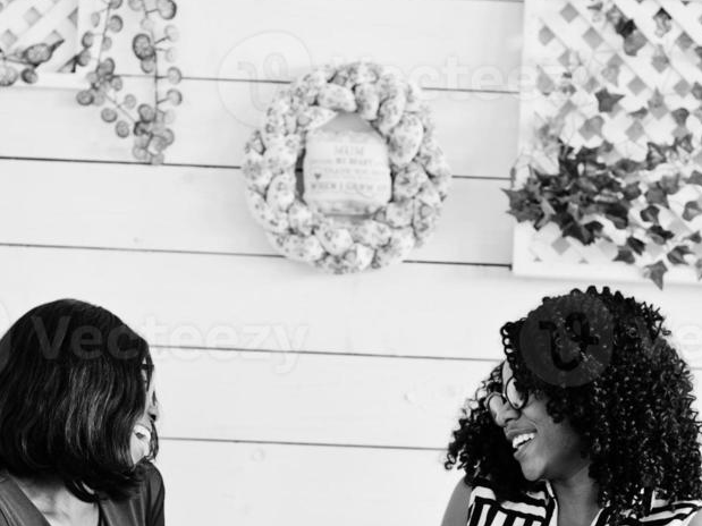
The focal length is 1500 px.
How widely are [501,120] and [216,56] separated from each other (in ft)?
1.59

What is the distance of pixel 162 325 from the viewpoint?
2457 mm

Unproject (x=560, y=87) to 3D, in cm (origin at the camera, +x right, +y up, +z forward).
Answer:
(35, 29, 250)

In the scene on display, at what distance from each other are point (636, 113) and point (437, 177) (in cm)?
36

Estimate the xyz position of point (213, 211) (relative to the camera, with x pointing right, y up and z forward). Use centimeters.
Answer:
(-23, 8, 248)

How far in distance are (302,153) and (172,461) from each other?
0.55m

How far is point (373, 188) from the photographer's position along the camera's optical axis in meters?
2.40

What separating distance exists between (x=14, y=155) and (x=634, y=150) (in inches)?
40.2

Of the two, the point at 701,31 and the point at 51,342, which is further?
the point at 701,31

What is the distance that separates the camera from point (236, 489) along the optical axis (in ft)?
8.02

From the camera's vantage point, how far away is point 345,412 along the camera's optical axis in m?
2.46

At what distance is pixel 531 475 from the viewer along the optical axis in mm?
1943

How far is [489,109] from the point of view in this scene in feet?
8.26

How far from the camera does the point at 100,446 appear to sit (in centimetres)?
183

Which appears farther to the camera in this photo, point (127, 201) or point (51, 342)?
point (127, 201)

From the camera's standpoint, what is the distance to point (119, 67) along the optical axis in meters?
2.49

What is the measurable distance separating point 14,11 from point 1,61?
0.09 meters

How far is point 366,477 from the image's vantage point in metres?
2.46

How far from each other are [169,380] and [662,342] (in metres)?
0.85

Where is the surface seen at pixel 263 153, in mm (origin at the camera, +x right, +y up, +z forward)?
(-140, 174, 2418)
